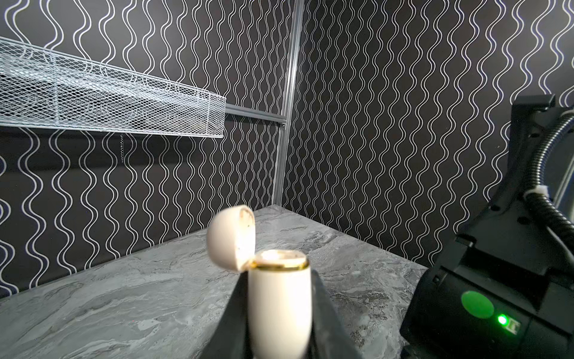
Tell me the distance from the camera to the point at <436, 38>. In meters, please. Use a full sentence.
The camera is separated from the point at <436, 38> by 0.616 m.

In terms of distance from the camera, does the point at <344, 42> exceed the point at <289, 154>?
Nope.

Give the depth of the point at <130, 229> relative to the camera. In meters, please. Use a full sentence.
The point at <130, 229> appears at a camera distance of 0.547 m.

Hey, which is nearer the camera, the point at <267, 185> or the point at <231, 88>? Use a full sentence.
Looking at the point at <267, 185> and the point at <231, 88>, what sits nearer the lens is the point at <231, 88>.

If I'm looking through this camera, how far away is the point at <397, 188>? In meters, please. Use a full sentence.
From where the picture was taken, the point at <397, 188> is about 0.716 m away.

